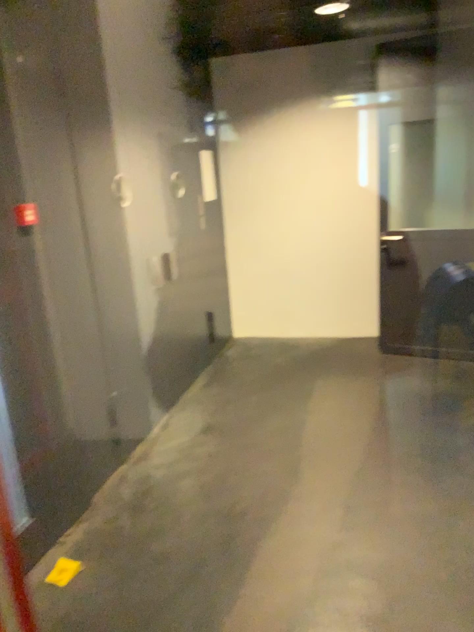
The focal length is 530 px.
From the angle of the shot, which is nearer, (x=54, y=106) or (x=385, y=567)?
(x=385, y=567)

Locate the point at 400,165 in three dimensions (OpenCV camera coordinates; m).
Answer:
(1.36, -1.19, 4.42)

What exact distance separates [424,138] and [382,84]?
0.63m

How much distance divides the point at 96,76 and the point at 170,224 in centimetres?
137

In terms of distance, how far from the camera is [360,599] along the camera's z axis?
1.99 m

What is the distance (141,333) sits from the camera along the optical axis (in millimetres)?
3432

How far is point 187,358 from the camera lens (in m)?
4.25

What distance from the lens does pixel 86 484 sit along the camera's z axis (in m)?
2.81

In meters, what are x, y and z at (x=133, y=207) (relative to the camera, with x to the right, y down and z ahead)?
(-0.66, -0.65, 3.41)

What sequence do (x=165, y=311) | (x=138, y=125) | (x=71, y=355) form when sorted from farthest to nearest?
(x=165, y=311)
(x=138, y=125)
(x=71, y=355)

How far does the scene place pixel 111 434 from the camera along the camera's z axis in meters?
3.13

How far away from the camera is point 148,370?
11.6ft

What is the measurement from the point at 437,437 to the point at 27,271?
93.5 inches

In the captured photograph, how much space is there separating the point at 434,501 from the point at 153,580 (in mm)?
1348

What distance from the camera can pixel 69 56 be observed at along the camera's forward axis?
2734 mm

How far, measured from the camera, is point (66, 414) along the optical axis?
268 centimetres

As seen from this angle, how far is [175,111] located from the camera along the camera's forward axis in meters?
4.20

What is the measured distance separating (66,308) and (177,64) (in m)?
2.50

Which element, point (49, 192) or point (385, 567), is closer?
point (385, 567)

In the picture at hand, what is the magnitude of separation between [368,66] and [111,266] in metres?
2.77

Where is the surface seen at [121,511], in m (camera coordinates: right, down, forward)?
(-0.58, 1.02, 2.69)

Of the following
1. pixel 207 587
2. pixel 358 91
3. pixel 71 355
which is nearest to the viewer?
pixel 207 587
